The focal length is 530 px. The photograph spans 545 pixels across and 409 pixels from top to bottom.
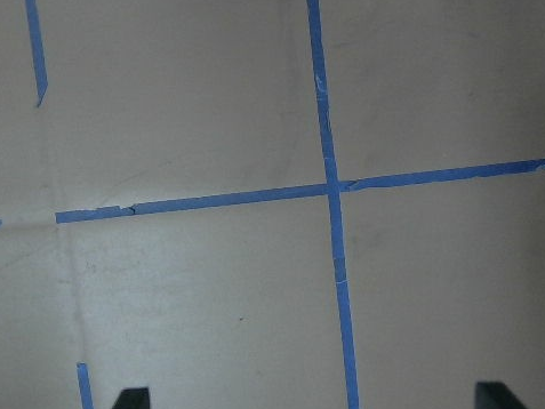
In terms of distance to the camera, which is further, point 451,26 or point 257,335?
point 257,335

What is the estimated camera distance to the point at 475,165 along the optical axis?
458mm

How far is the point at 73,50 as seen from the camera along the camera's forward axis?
1.525 feet

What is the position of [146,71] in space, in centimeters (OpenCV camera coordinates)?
(-11.0, -11.6, 46.3)

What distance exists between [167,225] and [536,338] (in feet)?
1.124

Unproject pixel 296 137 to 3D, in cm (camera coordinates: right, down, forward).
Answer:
(2.1, -5.8, 46.3)

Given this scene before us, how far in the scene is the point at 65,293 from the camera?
488 millimetres

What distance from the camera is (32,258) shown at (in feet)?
1.595

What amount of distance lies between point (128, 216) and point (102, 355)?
0.134 metres

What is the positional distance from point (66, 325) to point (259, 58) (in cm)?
29.9

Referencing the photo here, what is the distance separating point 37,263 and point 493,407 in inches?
17.54

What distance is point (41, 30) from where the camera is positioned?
0.464 meters

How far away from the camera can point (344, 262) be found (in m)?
0.472

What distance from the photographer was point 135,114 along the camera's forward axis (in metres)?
0.468

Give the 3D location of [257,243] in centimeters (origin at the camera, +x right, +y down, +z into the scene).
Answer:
(-1.3, 3.5, 47.4)

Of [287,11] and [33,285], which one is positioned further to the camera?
[33,285]

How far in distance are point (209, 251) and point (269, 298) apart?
0.068 m

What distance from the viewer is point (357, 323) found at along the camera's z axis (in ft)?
1.566

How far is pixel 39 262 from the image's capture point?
19.13 inches

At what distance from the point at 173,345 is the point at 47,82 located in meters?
0.261
